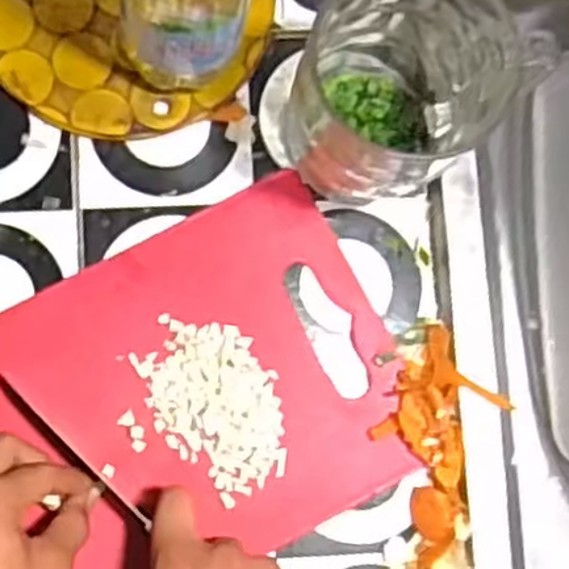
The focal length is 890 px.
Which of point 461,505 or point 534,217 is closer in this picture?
point 461,505

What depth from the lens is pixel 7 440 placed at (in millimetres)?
433

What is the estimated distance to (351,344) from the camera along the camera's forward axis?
0.496 metres

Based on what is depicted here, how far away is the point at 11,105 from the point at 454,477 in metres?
0.317

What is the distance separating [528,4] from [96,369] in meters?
0.322

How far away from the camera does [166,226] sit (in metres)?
0.495

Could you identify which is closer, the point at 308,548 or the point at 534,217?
the point at 308,548

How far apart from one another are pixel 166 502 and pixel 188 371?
0.075 metres

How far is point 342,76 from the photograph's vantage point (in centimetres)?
49.6

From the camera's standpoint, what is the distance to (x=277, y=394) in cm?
48.2

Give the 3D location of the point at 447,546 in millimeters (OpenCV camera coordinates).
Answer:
(83, 136, 471)

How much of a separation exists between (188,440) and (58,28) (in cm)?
23.9

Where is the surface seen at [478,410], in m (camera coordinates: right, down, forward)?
(0.103, 0.068, 0.491)

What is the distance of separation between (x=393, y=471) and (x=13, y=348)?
0.216 metres

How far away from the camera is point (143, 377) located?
474mm

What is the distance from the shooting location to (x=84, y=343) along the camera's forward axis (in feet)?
1.560

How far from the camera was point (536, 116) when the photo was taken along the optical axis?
61.5cm

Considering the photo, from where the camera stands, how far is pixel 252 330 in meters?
0.486

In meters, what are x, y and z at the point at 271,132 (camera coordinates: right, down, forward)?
(-0.008, -0.086, 0.512)

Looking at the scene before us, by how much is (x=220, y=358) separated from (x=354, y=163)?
124 mm
